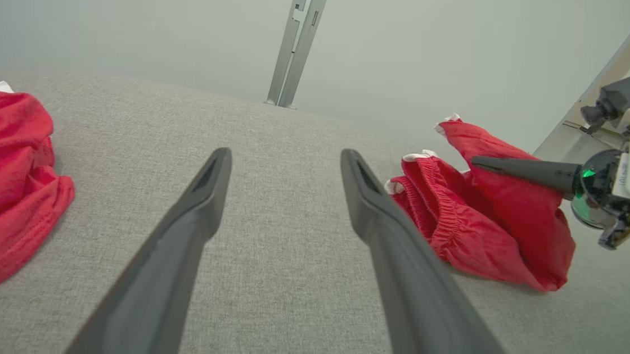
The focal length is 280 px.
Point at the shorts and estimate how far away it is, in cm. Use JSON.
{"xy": [480, 219], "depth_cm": 24.1}
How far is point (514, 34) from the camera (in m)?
0.751
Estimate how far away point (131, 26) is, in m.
0.665
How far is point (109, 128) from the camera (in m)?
0.299
